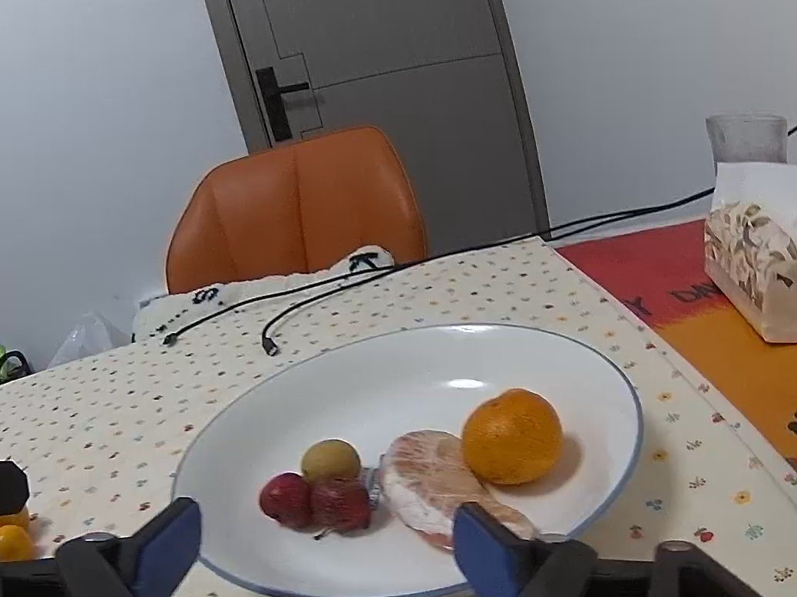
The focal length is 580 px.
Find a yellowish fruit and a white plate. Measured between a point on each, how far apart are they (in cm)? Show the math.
Yellowish fruit: pixel (514, 435), depth ≈ 21.8 cm
White plate: pixel (374, 390), depth ≈ 32.2 cm
Offset in the image plane ≈ 5.0 cm
Depth offset = 32.2 - 21.8 = 10.4 cm
Straight-line distance = √(offset in the image plane² + depth offset²) = √(5.0² + 10.4²) = 11.5 cm
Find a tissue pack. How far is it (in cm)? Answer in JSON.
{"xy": [778, 258], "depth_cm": 25.5}
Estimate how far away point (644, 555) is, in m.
0.182
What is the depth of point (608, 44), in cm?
98.4
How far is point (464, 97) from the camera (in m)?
1.583
